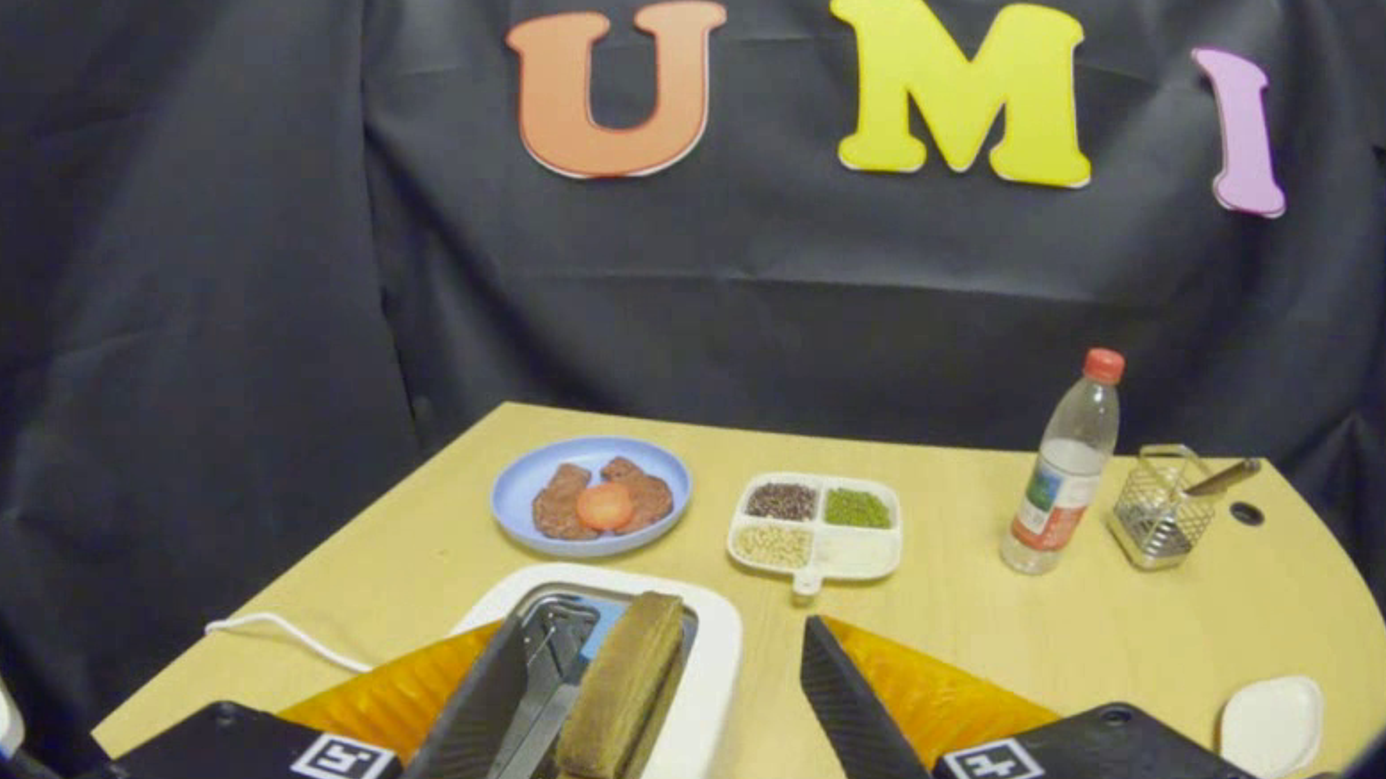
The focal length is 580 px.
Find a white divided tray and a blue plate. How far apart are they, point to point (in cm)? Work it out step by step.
White divided tray: pixel (850, 553), depth ≈ 47.4 cm
Blue plate: pixel (595, 450), depth ≈ 65.3 cm
Offset across the image ≈ 26.4 cm
Depth offset = 65.3 − 47.4 = 17.9 cm
Total distance = √(offset across the image² + depth offset²) = √(26.4² + 17.9²) = 31.9 cm
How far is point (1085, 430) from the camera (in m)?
0.372
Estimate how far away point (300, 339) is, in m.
0.711
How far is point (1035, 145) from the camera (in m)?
0.612
